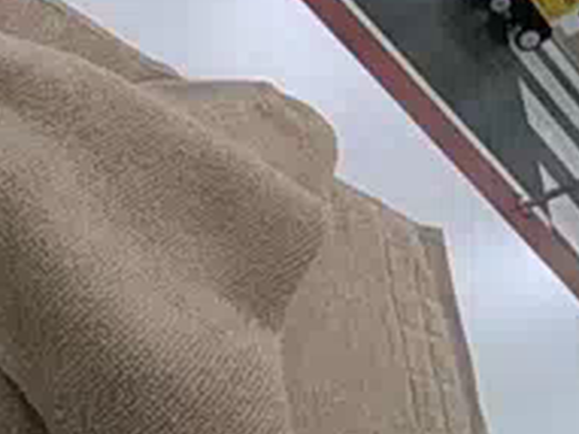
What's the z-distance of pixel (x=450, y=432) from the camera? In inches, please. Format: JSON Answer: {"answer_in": 15.9}
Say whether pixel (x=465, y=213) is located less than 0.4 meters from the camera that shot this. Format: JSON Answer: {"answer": false}
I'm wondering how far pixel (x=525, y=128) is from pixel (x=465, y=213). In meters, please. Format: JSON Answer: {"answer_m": 4.025}
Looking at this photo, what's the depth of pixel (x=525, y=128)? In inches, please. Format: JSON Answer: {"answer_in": 172.3}
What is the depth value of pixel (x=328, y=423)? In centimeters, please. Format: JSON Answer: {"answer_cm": 34.0}
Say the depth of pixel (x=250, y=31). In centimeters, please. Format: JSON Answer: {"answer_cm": 44.9}
